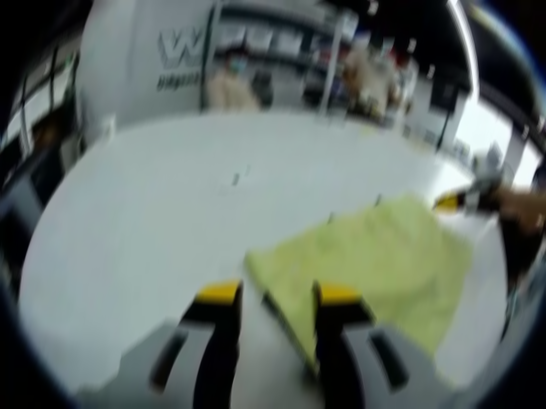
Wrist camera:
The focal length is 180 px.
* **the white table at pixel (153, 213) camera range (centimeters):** 21
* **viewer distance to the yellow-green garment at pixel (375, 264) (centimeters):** 19
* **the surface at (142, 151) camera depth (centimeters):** 35
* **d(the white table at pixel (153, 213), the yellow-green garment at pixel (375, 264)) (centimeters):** 29
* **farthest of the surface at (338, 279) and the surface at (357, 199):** surface at (357, 199)
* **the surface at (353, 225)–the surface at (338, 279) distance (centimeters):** 9
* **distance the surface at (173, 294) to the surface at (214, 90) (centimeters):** 136
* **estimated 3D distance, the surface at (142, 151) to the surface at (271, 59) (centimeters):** 254
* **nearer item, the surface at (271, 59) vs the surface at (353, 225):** surface at (353, 225)
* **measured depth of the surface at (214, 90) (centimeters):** 107
